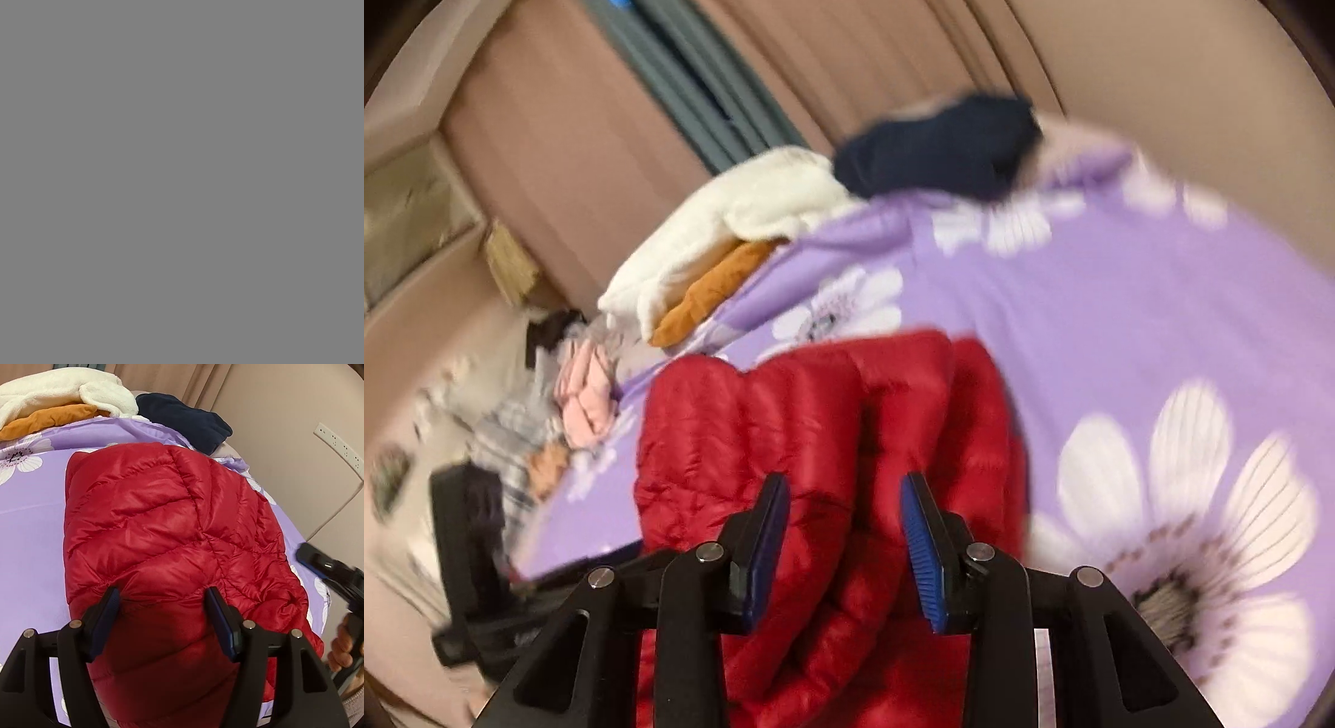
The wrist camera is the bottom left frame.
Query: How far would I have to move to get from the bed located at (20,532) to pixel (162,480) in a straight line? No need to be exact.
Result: ~20cm
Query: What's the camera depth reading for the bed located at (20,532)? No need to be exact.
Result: ~15cm
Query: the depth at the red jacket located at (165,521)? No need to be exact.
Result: ~12cm
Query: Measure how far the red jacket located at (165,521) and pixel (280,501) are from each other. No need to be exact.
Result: ~106cm
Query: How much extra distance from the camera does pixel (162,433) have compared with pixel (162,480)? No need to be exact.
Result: ~25cm
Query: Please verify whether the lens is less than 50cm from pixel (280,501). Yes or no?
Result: No
